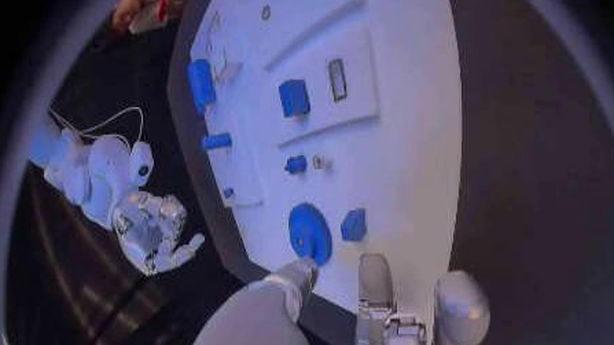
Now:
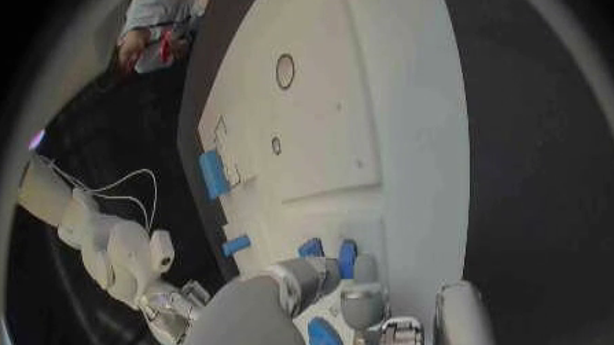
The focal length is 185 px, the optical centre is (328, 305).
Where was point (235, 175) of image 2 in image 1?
[222, 62]
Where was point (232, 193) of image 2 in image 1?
[218, 100]
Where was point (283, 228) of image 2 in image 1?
[266, 101]
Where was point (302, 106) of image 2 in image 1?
out of view
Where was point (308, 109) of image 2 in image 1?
out of view
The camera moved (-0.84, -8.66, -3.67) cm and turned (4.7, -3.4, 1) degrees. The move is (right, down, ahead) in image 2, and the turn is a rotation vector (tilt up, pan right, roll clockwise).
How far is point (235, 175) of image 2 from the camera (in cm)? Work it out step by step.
Same point in image 1: (222, 62)
Lens distortion: too large to triangulate
Depth by eye: about 17.8 cm
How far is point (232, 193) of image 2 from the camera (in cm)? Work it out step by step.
Same point in image 1: (218, 100)
Lens distortion: too large to triangulate
Depth by eye: about 24.6 cm
